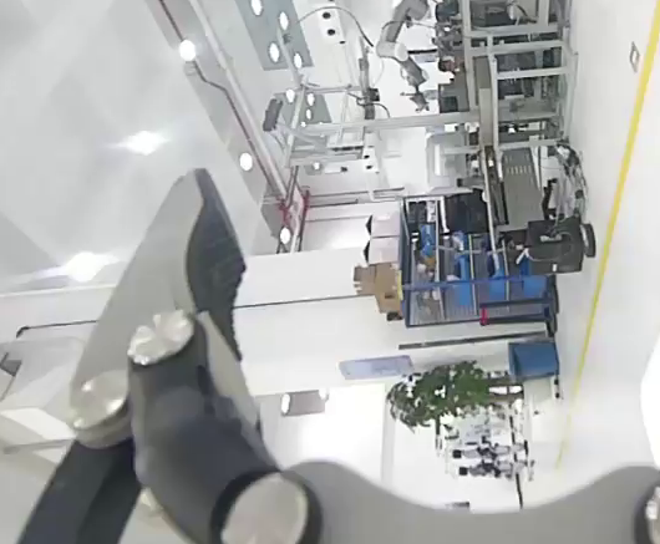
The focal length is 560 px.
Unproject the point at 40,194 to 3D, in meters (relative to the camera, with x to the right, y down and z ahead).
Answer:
(-1.952, -0.632, 4.586)

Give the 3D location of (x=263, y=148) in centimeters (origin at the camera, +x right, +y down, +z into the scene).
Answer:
(-79.5, -159.2, 727.5)

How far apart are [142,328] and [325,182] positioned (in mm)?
7294

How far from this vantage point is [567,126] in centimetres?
398.6

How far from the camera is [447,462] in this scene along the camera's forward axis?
6.308 meters

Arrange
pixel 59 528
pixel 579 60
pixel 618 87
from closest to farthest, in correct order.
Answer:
pixel 59 528 < pixel 618 87 < pixel 579 60

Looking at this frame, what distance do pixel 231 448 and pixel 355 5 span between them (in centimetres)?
710.5

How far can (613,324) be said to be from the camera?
3422 mm

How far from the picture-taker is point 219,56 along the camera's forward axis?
247.89 inches

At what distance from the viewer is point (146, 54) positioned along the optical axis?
17.603 feet

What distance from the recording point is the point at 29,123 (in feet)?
14.402

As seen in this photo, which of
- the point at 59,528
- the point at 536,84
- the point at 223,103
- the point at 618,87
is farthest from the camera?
the point at 223,103

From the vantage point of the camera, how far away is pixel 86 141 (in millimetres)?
4876

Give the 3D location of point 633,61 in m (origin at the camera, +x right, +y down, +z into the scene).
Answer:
(1.448, -0.992, 2.297)

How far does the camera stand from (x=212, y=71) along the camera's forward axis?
20.895ft

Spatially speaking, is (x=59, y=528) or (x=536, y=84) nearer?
(x=59, y=528)

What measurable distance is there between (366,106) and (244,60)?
1.596 meters

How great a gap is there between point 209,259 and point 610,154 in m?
3.352

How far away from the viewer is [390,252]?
610.9 centimetres

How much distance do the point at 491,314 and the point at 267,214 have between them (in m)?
3.398

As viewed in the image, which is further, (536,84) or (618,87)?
(536,84)

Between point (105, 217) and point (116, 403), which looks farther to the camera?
point (105, 217)

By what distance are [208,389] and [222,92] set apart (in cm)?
692.3
